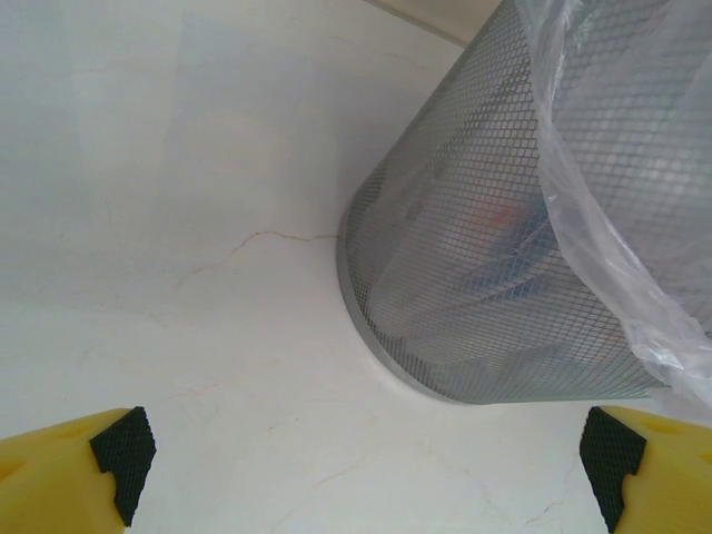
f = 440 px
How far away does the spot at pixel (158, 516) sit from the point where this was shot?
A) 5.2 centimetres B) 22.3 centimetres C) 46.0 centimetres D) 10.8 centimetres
B
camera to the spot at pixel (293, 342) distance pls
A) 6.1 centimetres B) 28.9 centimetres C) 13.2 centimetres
B
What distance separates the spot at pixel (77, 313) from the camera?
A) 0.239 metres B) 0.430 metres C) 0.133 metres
A
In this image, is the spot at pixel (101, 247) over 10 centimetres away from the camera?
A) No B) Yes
B
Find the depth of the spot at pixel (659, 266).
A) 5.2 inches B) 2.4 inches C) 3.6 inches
A
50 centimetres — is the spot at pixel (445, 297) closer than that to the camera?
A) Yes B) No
A
